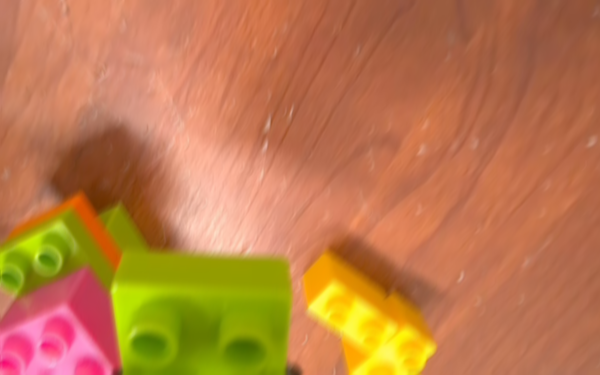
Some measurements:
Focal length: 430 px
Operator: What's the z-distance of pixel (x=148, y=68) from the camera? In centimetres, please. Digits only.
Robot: 14.3
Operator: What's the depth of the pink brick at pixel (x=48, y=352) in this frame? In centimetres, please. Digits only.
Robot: 12.1
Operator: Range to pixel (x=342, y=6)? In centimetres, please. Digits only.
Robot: 14.3
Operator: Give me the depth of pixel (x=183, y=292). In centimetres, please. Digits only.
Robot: 7.3
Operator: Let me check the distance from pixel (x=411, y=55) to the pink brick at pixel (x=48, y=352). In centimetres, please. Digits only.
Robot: 14.6
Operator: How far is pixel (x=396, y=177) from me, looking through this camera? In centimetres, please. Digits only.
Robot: 17.1
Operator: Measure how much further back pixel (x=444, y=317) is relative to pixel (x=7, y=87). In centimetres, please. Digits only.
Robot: 6.0
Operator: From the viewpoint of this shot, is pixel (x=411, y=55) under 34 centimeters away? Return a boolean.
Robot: True
